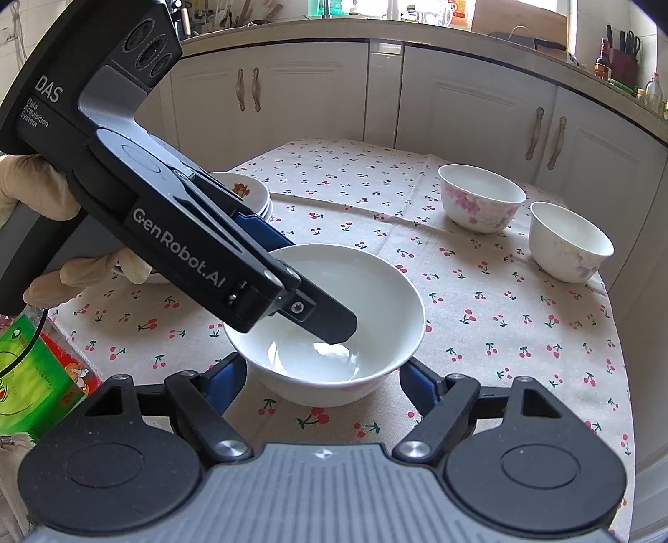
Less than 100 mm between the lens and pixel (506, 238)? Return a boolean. false
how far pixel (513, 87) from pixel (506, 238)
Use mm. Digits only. 499
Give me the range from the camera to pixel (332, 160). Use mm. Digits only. 498
